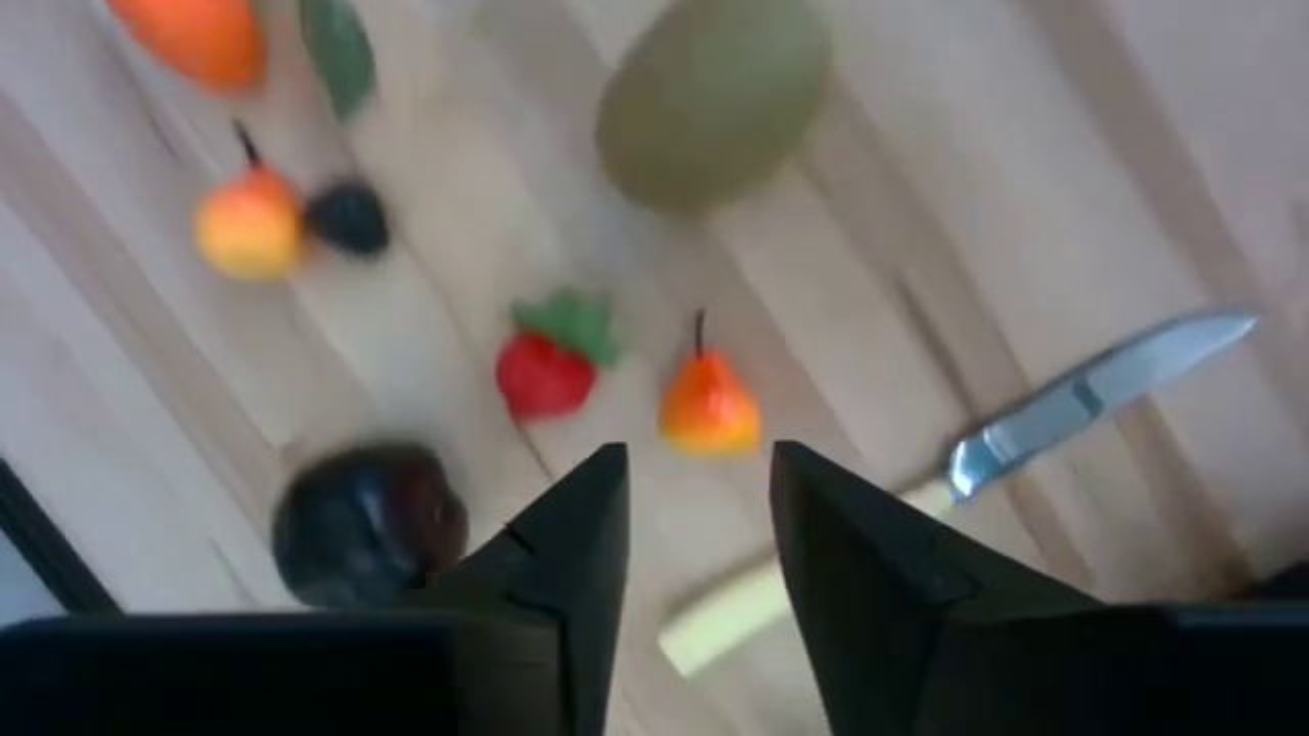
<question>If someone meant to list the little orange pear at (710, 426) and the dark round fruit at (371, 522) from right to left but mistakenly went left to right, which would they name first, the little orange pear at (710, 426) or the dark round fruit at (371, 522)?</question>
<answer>the dark round fruit</answer>
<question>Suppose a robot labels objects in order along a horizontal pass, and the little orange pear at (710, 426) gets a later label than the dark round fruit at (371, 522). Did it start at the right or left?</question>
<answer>left</answer>
